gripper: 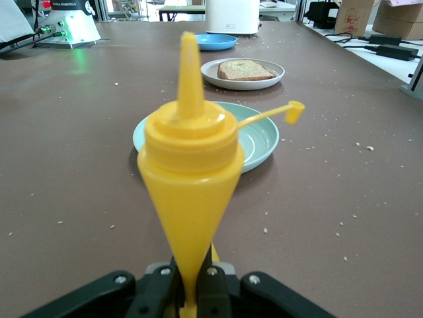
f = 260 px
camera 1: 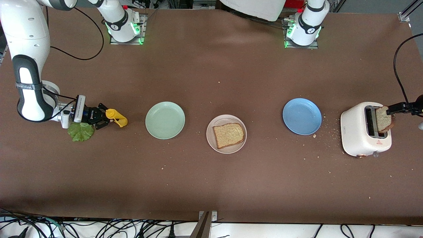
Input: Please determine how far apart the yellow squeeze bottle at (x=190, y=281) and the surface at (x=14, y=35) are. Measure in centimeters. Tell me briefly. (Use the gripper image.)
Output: Close to 105.3cm.
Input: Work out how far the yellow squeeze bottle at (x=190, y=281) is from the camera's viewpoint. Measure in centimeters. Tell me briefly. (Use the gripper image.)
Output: That's 12.3cm.
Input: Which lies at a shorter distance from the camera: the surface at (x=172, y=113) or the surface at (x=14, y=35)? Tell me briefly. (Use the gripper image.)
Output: Looks like the surface at (x=172, y=113).
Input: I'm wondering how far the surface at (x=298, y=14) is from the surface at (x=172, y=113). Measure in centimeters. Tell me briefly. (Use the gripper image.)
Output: Somewhere around 168.3cm.
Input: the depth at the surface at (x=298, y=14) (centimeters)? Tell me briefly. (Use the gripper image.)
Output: The depth is 146.8cm.
